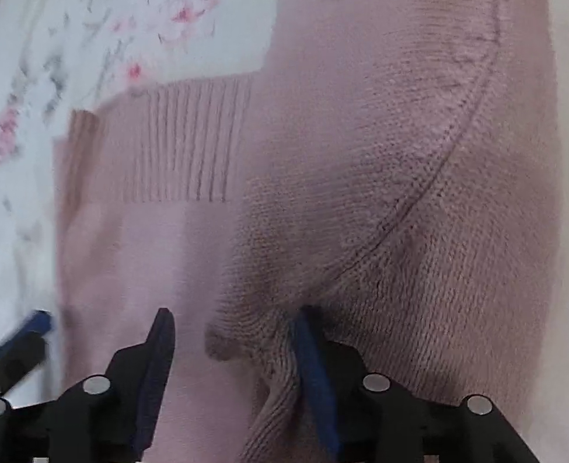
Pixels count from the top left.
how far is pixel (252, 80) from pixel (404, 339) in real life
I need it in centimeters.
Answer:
14.9
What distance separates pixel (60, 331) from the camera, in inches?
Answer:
10.0
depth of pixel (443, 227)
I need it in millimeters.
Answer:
114
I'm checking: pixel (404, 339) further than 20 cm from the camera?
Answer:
no
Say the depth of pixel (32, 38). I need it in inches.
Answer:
15.4
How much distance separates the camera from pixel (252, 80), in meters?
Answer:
0.183
